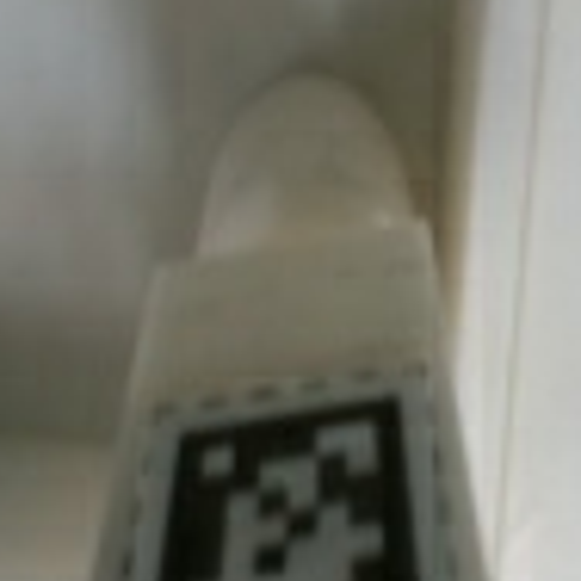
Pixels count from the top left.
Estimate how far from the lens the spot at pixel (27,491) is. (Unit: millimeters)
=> around 148mm
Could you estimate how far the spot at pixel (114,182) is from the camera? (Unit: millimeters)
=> around 146mm
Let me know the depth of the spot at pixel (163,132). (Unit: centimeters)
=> around 14.5cm
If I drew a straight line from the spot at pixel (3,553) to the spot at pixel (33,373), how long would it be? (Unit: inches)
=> around 0.8in
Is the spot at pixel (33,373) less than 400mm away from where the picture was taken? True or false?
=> true
